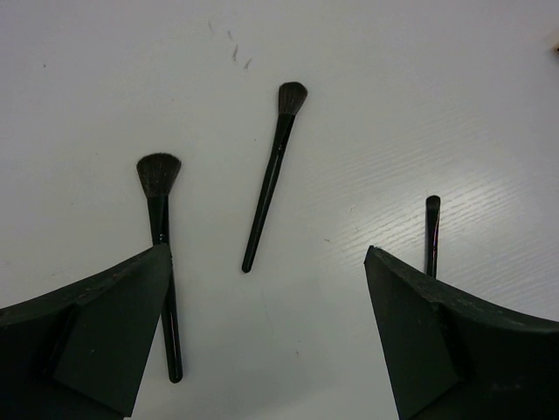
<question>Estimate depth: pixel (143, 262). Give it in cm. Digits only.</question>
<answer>12.2</answer>
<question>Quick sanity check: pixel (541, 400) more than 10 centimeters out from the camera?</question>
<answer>no</answer>
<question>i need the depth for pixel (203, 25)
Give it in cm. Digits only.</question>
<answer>33.2</answer>
